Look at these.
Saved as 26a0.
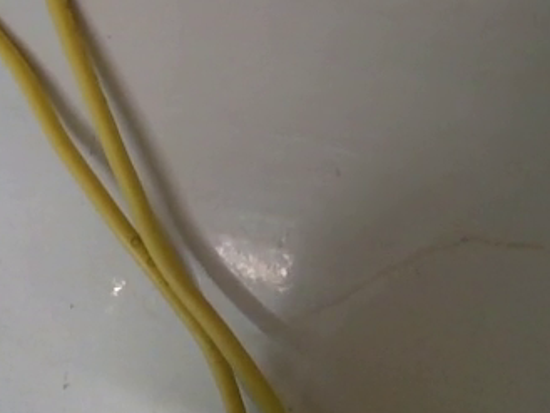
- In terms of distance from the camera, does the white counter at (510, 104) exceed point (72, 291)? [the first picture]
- No.
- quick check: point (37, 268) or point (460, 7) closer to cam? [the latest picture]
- Point (460, 7).
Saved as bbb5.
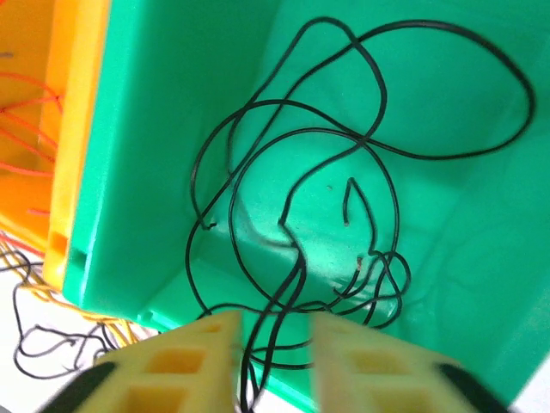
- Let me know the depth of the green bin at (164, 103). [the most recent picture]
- ~0.098 m.
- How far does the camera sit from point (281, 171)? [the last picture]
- ~0.154 m.
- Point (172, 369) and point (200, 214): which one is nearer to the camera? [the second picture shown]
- Point (172, 369).
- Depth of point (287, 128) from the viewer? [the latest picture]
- ~0.149 m.
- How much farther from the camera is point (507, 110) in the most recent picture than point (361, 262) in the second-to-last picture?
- 0.031 m.
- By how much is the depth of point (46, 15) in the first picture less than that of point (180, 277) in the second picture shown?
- 0.061 m.
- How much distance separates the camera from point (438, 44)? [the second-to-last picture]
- ~0.076 m.
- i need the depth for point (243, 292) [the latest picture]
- ~0.169 m.
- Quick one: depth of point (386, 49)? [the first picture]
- ~0.079 m.
